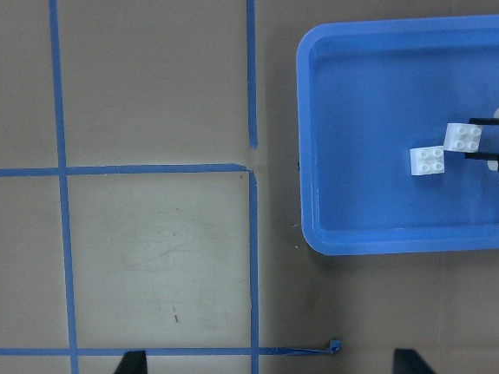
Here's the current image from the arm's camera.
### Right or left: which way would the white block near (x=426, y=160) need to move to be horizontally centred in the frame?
Left.

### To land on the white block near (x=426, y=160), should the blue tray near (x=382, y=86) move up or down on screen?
Down.

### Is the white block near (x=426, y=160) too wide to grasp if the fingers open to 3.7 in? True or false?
False.

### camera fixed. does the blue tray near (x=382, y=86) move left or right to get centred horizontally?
Left.

